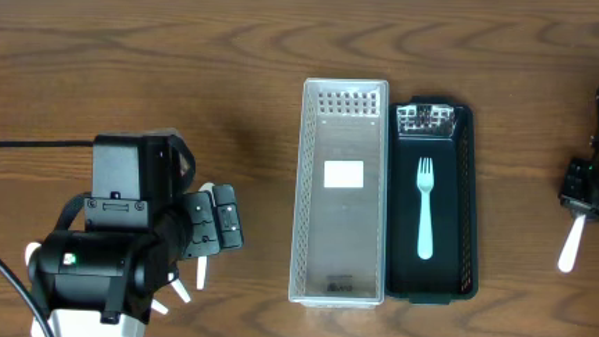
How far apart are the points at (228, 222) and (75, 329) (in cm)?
23.6
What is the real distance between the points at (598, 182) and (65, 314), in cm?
63.8
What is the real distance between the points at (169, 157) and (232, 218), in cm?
13.0
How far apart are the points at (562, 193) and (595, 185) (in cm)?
5.2
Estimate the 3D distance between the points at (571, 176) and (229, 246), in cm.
48.3
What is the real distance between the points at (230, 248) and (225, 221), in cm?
2.9
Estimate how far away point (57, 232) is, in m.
0.461
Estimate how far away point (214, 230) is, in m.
0.628
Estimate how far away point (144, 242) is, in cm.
47.1
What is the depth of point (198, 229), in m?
0.627
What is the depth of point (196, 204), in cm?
62.3
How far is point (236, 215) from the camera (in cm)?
64.7
